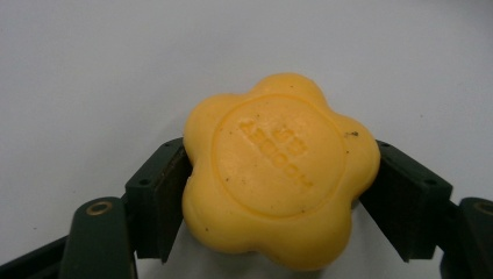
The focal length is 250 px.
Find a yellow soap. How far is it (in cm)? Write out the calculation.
Location: (285, 156)
Edge pixels: (185, 145), (365, 188)
Apparent size = sqrt((365 - 185)^2 + (188 - 145)^2) = 185 px
Real size ≈ 5.4 cm
Depth = focal length * real size / apparent size = 250 * 5.4 / 185 = 7.3 cm
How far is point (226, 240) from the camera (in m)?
0.07
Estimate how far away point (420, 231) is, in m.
0.07
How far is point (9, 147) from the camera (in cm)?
11.3
